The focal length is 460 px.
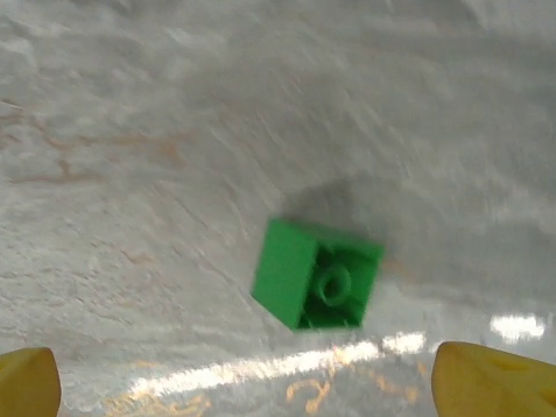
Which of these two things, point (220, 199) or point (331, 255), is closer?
point (331, 255)

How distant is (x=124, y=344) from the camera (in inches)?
7.83

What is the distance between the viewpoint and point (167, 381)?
197mm

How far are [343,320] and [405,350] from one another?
29 millimetres

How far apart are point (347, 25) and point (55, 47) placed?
0.411 ft

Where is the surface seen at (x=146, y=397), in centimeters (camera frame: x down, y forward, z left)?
(8.4, 20.0, 5.9)

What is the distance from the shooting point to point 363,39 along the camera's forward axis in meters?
0.166

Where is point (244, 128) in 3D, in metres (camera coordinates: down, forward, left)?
(-0.031, 0.178, 0.013)

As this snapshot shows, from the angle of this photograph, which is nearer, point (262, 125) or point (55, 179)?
point (262, 125)

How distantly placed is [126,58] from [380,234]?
12.5 centimetres

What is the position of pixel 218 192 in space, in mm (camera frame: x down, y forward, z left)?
(-6, 183, 24)

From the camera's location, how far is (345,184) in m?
0.173

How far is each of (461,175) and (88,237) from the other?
0.154 m

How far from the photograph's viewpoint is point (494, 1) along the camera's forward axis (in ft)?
0.515

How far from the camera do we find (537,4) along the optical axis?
0.508 ft

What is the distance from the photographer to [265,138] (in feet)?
0.580

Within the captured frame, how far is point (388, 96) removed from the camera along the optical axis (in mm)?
167

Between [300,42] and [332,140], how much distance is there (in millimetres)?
39

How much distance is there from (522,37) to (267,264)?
0.381 feet

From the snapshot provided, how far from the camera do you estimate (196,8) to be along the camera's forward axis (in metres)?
0.176

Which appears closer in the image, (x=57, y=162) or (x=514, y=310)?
(x=514, y=310)
